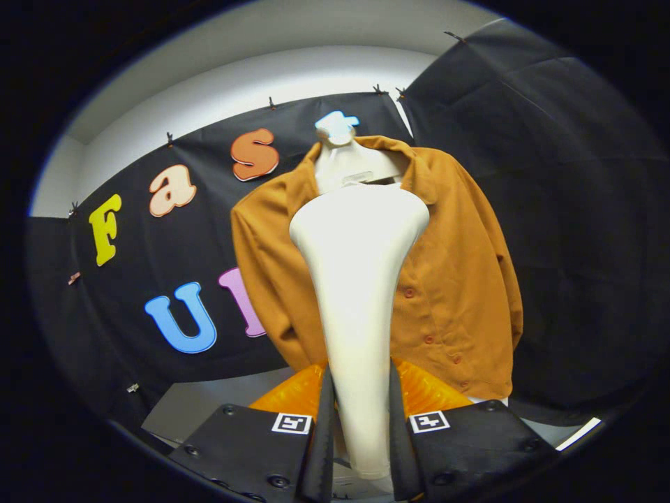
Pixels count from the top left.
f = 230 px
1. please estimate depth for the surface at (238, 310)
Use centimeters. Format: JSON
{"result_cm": 80.5}
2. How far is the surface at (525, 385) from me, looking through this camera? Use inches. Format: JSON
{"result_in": 23.2}
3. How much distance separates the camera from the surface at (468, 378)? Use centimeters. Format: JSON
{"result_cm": 29.4}
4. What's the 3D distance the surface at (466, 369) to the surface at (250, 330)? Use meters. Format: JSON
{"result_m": 0.773}
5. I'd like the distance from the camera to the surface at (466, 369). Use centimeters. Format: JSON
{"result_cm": 29.7}
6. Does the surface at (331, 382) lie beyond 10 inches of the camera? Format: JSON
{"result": false}
